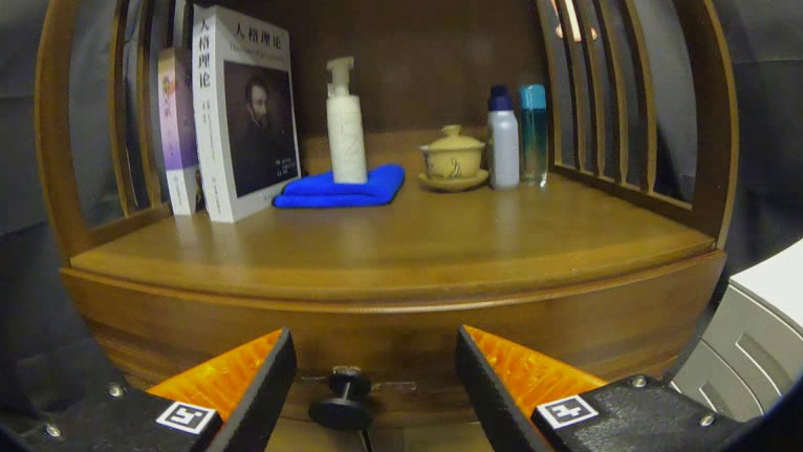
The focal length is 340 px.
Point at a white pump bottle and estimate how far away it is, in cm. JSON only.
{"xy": [347, 123], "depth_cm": 41.7}
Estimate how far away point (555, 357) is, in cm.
17.1
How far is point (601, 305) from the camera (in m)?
0.161
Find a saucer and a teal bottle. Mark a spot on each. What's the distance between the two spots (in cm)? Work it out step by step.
Saucer: pixel (455, 186), depth ≈ 39.2 cm
Teal bottle: pixel (534, 133), depth ≈ 39.2 cm
Offset in the image plane ≈ 13.1 cm
Depth offset = 39.2 - 39.2 = 0.0 cm
Total distance = sqrt(offset in the image plane^2 + depth offset^2) = sqrt(13.1^2 + 0.0^2) = 13.1 cm
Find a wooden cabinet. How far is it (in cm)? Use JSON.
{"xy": [382, 322], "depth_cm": 17.7}
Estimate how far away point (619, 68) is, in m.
0.261
